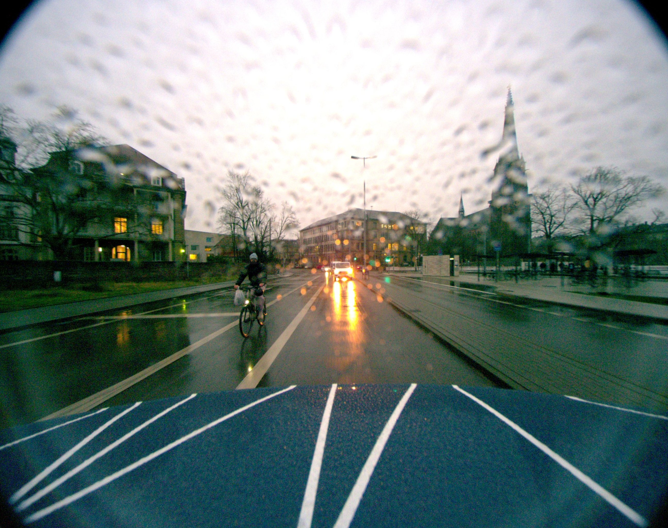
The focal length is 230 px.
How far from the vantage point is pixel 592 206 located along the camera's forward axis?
1859 inches

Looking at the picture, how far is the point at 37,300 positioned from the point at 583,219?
70602 millimetres

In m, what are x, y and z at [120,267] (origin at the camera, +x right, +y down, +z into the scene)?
(-26.31, 0.12, 28.73)

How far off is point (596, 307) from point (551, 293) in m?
5.72

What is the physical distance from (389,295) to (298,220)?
41.9 m

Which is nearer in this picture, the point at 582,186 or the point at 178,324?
the point at 178,324

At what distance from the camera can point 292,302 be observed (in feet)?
36.3

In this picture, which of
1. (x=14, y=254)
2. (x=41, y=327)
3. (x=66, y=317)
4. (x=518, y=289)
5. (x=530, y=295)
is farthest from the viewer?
(x=14, y=254)

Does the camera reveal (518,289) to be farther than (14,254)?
No

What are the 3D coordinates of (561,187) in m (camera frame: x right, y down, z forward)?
(51.26, -17.82, 53.15)

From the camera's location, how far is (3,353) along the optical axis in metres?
5.17

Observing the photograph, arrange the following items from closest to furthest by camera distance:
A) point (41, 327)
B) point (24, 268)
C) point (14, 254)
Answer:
point (41, 327), point (24, 268), point (14, 254)

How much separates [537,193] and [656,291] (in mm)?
52248

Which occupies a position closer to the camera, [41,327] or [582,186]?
[41,327]

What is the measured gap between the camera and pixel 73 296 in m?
12.0

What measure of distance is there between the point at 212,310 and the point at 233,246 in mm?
71783

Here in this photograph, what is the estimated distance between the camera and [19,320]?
7804mm

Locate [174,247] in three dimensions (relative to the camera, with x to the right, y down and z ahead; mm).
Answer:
(-29069, -3498, 42374)

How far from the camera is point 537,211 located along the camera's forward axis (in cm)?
5852

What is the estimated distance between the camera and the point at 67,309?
31.6ft

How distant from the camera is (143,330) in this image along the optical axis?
6832 mm

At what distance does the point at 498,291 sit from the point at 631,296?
6.69m

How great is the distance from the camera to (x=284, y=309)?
31.2ft
